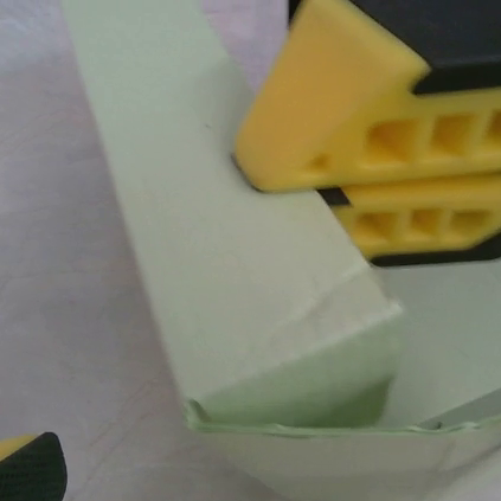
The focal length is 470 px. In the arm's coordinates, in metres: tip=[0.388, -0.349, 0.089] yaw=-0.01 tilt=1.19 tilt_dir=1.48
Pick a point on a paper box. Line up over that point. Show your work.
Paper box: at (353, 384)
Going straight down, the gripper lands at: (290, 461)
Gap right in the image ~ 0.010 m
Gap up in the image ~ 0.009 m
Image right, in the arm's axes = (cos(yaw), sin(yaw)) = (cos(-0.01), sin(-0.01)) = (1.000, -0.010)
Image up, in the arm's axes = (-sin(yaw), cos(yaw)) = (0.010, 1.000)
Move = gap right * image right + gap up * image up = 0.010 * (1.000, -0.010) + 0.009 * (0.010, 1.000) = (0.010, 0.009) m
New position = tip + move = (0.388, -0.349) + (0.010, 0.009) = (0.398, -0.340) m
Length of the move = sqrt(0.010**2 + 0.009**2) = 0.013 m
Lined up before moving (within 0.02 m)? 0.013 < 0.02, so yes
